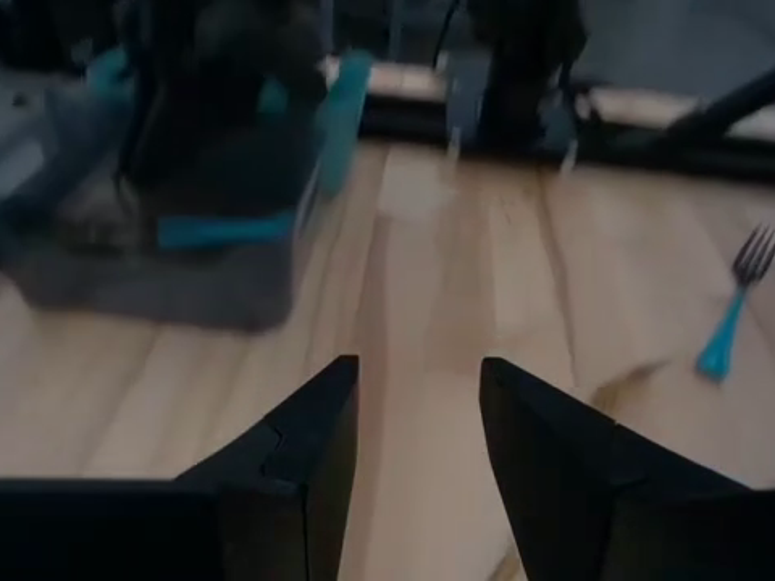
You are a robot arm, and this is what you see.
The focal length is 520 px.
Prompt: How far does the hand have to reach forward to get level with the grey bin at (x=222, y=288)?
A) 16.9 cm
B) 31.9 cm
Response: A)

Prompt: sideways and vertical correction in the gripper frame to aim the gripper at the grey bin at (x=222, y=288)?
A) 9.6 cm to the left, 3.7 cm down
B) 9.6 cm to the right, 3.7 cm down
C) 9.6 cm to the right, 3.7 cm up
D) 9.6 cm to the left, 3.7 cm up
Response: A)

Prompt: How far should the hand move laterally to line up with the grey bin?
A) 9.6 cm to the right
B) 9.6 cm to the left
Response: B)

